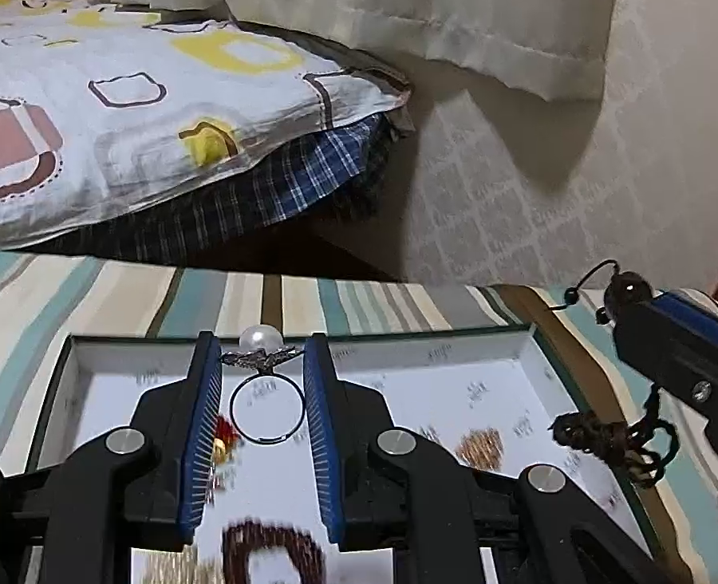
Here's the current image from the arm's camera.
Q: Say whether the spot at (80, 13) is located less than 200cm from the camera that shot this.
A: Yes.
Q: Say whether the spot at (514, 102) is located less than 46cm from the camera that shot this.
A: No.
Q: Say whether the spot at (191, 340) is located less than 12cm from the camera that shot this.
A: No.
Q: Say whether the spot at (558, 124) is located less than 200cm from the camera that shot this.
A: Yes.
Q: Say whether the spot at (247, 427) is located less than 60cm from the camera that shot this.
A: Yes.
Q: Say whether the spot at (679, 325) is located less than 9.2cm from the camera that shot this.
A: No.
